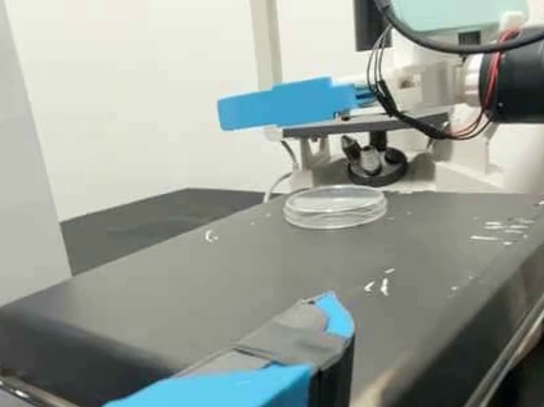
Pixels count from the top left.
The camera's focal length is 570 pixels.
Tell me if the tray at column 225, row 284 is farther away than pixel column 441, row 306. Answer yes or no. Yes.
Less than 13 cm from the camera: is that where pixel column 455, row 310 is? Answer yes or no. No.
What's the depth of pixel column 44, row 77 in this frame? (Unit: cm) 100.5 cm.
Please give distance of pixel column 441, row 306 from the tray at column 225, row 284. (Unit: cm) 12.6 cm.
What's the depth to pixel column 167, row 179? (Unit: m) 1.201 m.
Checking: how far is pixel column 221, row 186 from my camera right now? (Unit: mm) 1142 mm.
